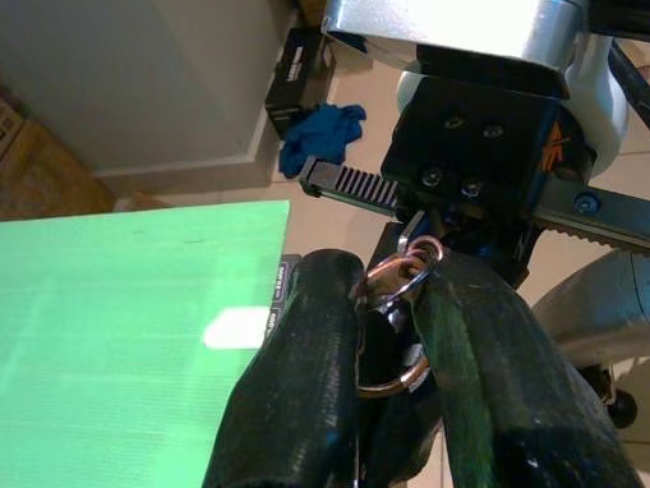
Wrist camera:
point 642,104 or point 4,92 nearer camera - Point 642,104.
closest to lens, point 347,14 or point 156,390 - Point 347,14.
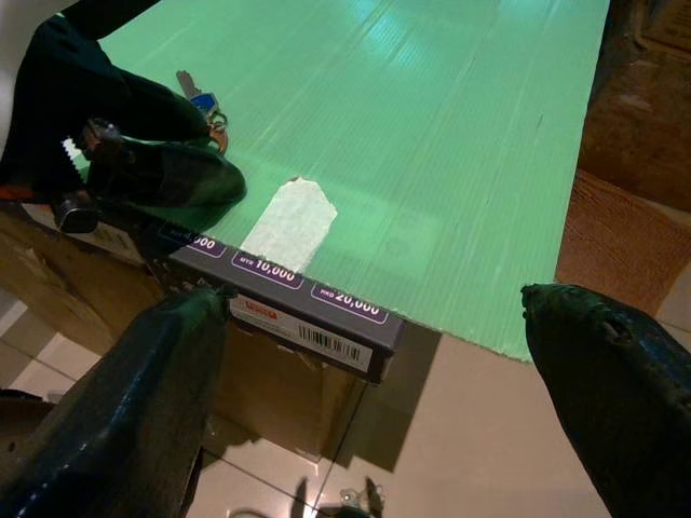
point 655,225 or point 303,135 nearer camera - Point 303,135.
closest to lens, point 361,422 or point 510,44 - Point 510,44.
